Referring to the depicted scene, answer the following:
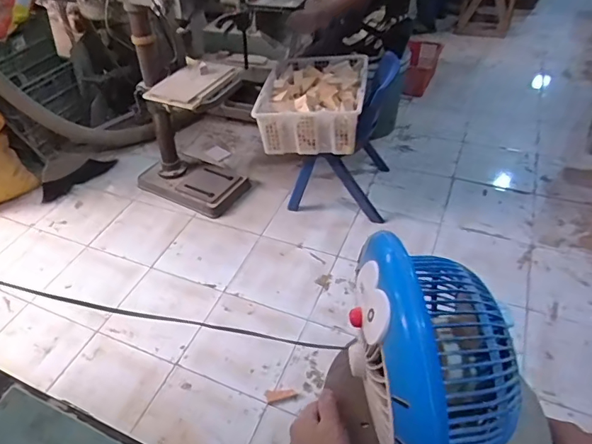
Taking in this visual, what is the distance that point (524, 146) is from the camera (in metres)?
2.118

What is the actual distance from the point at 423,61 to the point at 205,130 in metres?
1.195

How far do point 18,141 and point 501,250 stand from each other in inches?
80.98

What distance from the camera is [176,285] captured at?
62.03 inches

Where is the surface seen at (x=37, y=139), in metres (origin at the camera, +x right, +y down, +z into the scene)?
(-1.252, -0.398, 2.136)

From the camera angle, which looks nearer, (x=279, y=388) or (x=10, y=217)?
(x=279, y=388)

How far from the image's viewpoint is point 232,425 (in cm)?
121.7

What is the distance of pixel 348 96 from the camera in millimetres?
1576

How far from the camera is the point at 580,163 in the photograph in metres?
1.986

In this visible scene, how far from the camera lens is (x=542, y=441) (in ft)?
1.915

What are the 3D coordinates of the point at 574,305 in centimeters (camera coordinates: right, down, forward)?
(83.2, 25.1, 151.1)

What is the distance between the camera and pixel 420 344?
41.6cm

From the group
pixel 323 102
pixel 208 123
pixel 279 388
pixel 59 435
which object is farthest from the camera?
pixel 208 123

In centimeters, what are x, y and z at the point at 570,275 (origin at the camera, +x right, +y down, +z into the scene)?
(86.2, 16.8, 158.8)

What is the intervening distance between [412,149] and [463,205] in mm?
413

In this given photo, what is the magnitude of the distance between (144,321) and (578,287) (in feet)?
4.487

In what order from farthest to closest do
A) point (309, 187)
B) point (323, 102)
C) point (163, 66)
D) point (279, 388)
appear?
1. point (309, 187)
2. point (163, 66)
3. point (323, 102)
4. point (279, 388)

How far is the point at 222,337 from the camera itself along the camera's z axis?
4.690ft

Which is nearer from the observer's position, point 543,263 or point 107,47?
point 543,263

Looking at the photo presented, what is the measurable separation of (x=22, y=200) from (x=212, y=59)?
1.098m

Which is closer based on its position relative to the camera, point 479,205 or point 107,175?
point 479,205

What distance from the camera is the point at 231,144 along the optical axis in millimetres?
2208

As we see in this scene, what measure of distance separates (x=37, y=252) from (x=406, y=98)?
6.069 feet
